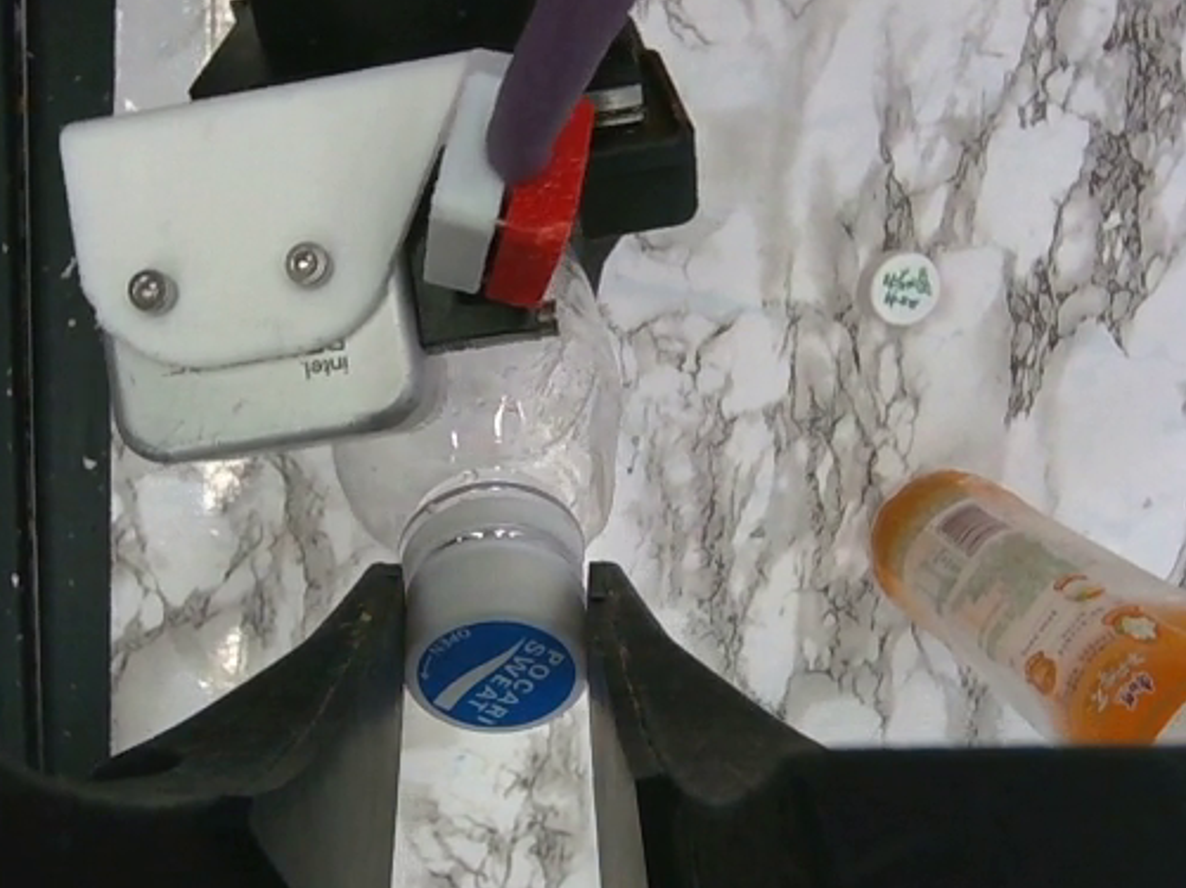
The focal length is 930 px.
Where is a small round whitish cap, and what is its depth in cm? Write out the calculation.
Location: (903, 282)
Edges: (904, 254), (904, 325)
Size in the image = 325 - 254 = 71 px
Physical size ≈ 2.8 cm
Distance from the camera = focal length × physical size / size in the image = 930 × 2.8 / 71 = 36.7 cm
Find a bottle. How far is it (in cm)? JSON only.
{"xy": [1092, 645], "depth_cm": 26.7}
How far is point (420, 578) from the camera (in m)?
0.139
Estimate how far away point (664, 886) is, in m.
0.052
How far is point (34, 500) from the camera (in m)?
0.389
